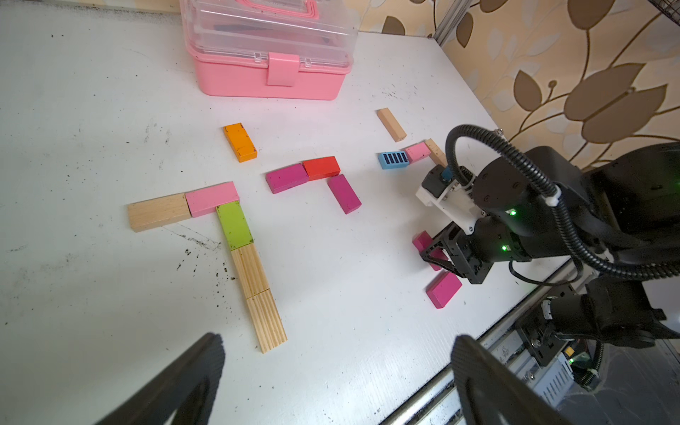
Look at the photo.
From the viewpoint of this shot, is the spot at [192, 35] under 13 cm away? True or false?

false

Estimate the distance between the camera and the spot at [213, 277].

roughly 28.6 cm

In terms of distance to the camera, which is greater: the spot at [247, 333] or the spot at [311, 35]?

the spot at [311, 35]

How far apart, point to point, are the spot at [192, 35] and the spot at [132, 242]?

roughly 26.4 cm

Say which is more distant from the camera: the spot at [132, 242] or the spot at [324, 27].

the spot at [324, 27]

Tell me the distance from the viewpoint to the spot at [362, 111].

roughly 50.1 cm

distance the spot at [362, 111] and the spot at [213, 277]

roughly 40.1 cm

